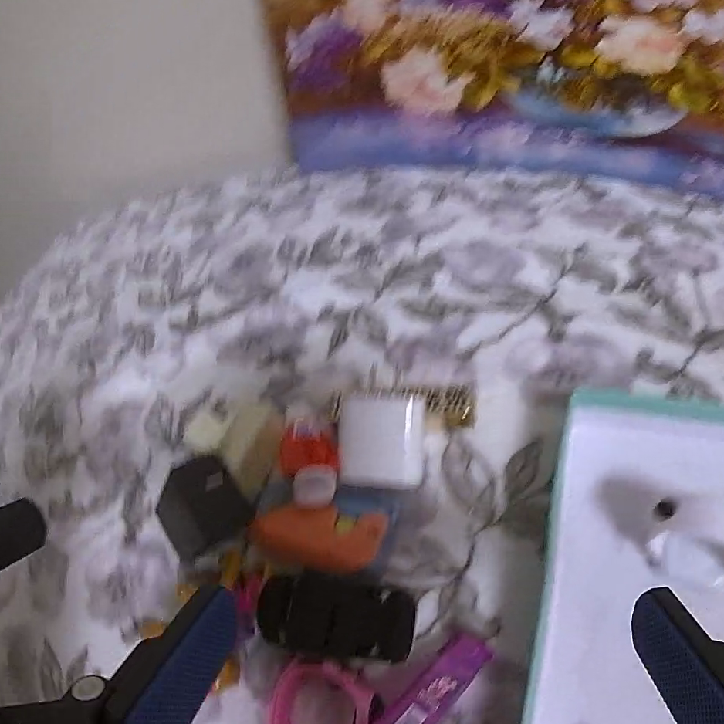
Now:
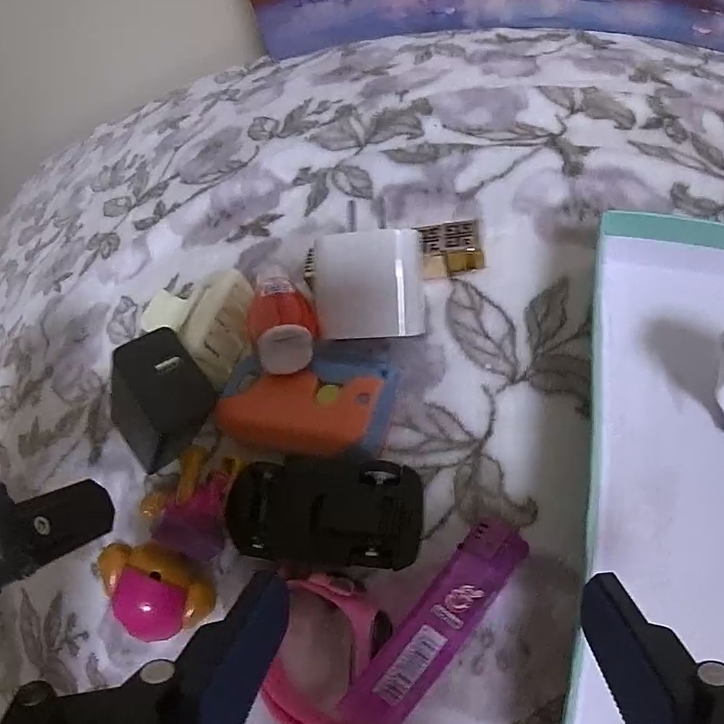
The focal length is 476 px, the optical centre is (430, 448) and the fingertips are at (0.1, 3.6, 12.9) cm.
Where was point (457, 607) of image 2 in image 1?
[437, 693]
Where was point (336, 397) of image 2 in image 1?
[351, 529]
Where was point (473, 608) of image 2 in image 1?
[448, 695]
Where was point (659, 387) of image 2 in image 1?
[605, 534]
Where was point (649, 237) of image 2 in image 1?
[610, 409]
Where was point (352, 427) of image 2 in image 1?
[363, 554]
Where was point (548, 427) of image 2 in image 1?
[515, 562]
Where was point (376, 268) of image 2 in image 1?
[390, 430]
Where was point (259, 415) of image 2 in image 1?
[289, 535]
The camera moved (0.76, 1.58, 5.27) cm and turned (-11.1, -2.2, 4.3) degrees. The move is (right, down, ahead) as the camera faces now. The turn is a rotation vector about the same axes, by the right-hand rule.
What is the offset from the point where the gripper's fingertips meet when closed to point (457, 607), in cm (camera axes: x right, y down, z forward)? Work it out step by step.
In image 1: (437, 693)
Lens distortion: too large to triangulate
Estimated depth ≈ 14.1 cm
Right of the camera ≈ 0.8 cm
Down from the camera ≈ 4.9 cm
From the fingertips = (right, down, depth) − fingertips = (0.8, 4.9, 14.1) − (0.1, 3.6, 12.9) = (0.7, 1.3, 1.2) cm
Would the fingertips close on that exact spot? maybe
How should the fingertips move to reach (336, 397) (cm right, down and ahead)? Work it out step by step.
In image 1: (351, 529)
Lens distortion: small
Without the rotation = (351, 529) rotated by (11.1, 2.2, -4.3) degrees = (373, 441)
Parallax in y = 441 − 397 = 44 px
Pixels from centre = 441 − 448 = -7 px
Depth = (focal length × move down − pixels from centre × move ahead) / parallax = (476 × 1.58 − (-7) × 5.27) / 44 = (752.08 − (-36.89)) / 44 = 788.97 / 44 = 17.9 cm
Right of the camera = (x − centre x) × depth / focal length = (336 − 430) × 17.9 / 476 = -3.5 cm
Down from the camera = (y − centre y) × depth / focal length = (397 − 448) × 17.9 / 476 = -1.9 cm
From the fingertips = (right, down, depth) − fingertips = (-3.5, -1.9, 17.9) − (0.1, 3.6, 12.9) = (-3.6, -5.5, 5.0) cm
Would the fingertips close on that exact spot? no
